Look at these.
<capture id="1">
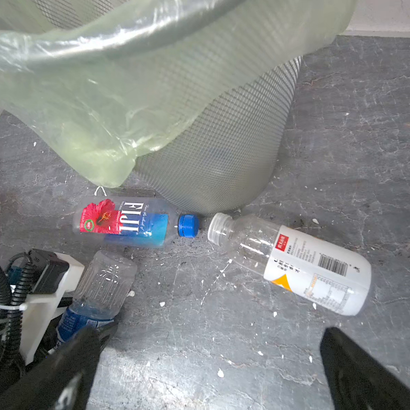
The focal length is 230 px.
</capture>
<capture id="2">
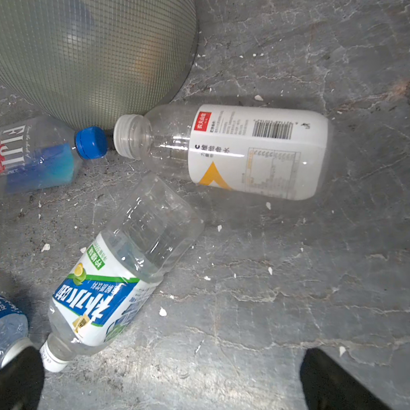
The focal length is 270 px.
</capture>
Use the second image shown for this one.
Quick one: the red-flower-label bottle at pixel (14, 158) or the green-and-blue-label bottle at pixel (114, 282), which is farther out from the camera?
red-flower-label bottle
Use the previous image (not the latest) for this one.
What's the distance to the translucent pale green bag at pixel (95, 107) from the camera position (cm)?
11.3
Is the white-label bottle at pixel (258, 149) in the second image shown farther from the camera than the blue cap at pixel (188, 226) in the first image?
no
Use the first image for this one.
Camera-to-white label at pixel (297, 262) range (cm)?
25.1
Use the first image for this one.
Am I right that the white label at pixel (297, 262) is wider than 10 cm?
no
